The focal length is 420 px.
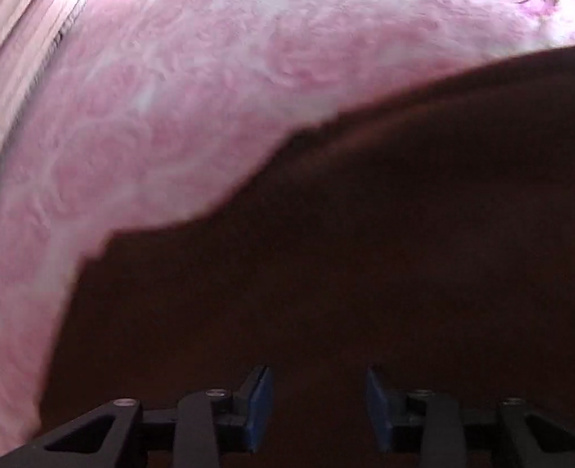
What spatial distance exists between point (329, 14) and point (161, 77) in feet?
0.623

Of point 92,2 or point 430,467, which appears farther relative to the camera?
point 92,2

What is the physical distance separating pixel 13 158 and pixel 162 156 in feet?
1.105

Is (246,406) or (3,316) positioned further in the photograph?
(3,316)

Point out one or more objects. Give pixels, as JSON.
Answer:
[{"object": "sweater", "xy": [441, 251]}]

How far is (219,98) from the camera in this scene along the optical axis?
1.196 feet

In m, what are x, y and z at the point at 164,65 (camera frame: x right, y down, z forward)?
(-0.140, -0.191, 0.431)

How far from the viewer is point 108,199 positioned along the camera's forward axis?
0.374m

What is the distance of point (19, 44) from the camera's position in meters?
0.545

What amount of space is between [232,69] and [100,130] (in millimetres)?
173

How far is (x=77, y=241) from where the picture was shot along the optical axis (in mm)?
370

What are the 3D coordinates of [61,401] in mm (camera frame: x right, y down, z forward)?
(-192, 133, 292)

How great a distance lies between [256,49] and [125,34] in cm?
27.3

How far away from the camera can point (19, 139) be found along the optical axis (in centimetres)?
53.5

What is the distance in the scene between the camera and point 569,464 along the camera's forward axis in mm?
53

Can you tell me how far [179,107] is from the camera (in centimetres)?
38.4

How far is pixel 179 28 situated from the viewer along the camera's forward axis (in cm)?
45.8

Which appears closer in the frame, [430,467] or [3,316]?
[430,467]
